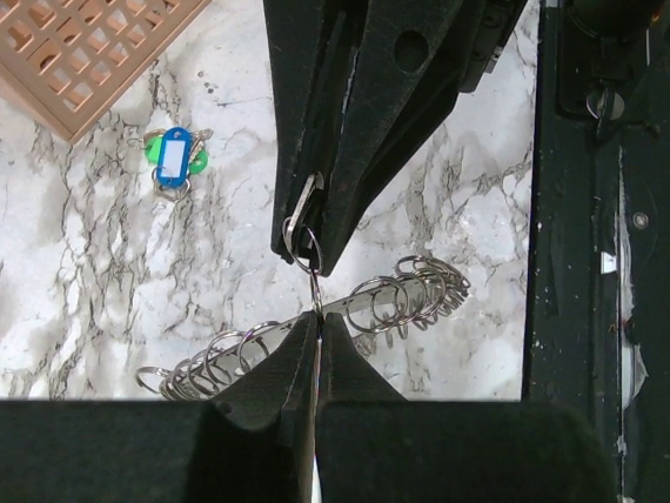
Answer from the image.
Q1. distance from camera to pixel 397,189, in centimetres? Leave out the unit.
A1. 34.7

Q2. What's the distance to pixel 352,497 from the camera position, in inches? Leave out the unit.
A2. 1.1

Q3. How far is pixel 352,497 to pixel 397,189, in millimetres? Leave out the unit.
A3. 328

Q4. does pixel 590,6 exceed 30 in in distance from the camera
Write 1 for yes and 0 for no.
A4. 0

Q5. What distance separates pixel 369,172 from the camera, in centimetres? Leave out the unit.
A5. 14.4

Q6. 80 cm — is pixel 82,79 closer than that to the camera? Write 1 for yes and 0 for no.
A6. 1

